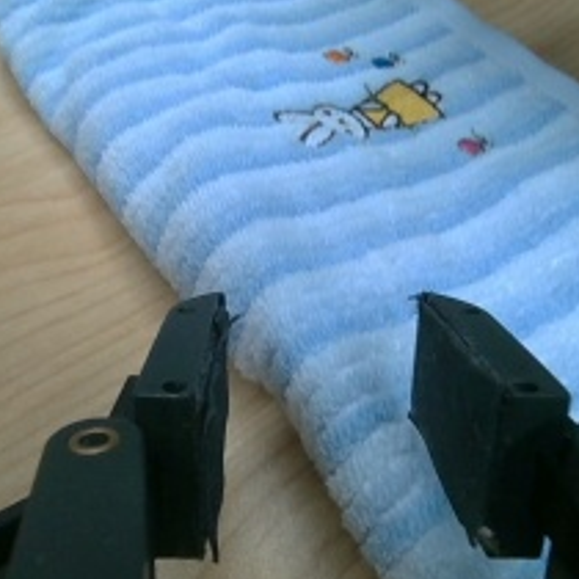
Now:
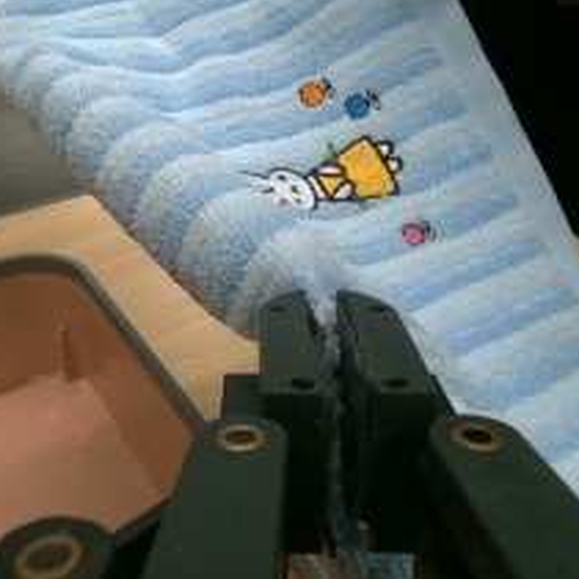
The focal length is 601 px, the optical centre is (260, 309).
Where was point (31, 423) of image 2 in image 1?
out of view
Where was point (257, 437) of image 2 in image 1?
on the gripper
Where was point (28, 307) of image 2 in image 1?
out of view
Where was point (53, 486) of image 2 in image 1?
out of view
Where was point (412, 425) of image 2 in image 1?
on the gripper
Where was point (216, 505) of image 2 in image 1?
on the gripper
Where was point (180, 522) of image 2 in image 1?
on the gripper
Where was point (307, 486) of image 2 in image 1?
on the gripper
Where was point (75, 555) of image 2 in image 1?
on the gripper
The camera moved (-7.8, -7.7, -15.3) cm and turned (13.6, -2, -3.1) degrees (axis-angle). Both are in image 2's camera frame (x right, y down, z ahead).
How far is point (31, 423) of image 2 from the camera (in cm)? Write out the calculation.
Same point in image 1: out of view, so can't triangulate
Depth by eye ≈ 34.8 cm
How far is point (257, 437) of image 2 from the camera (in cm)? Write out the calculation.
Same point in image 1: it moves with the camera, so can't triangulate
Depth by eye ≈ 7.0 cm
